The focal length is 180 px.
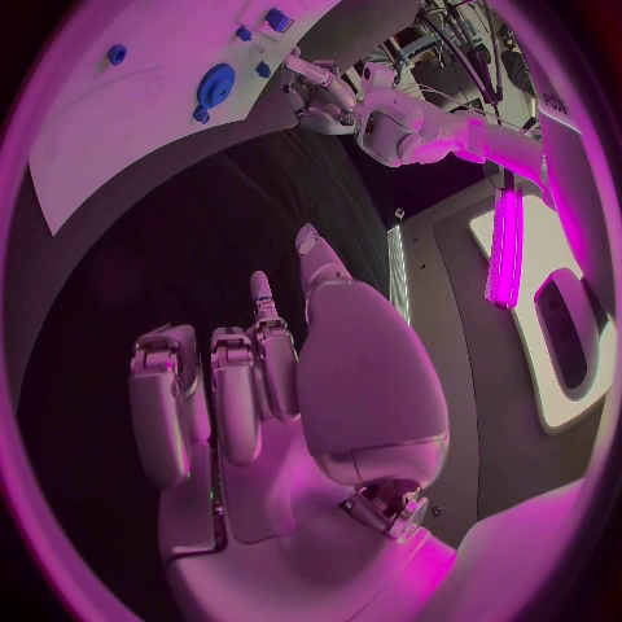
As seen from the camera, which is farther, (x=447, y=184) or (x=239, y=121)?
(x=447, y=184)

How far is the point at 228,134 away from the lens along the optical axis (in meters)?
0.299

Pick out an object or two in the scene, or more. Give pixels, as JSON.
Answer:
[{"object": "board", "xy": [128, 144]}]

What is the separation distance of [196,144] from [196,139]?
1.3cm

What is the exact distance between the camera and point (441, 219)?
2.025m

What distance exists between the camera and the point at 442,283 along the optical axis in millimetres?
1557

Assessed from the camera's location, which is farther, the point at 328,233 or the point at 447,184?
the point at 447,184

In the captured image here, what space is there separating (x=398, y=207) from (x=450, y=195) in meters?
0.987

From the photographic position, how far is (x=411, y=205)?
2.485 metres

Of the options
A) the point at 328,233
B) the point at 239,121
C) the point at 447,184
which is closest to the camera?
the point at 239,121

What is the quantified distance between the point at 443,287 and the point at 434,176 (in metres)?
1.755

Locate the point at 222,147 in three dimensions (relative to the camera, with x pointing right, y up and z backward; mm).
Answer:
(-203, 317, -323)

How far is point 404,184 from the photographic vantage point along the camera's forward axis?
2319 mm

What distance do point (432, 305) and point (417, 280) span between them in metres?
0.367

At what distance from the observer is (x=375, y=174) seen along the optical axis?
2367 mm

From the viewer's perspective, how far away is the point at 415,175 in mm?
2172

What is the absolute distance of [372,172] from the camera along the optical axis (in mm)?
2369

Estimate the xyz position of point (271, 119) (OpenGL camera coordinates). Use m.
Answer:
(-0.104, 0.463, -0.403)
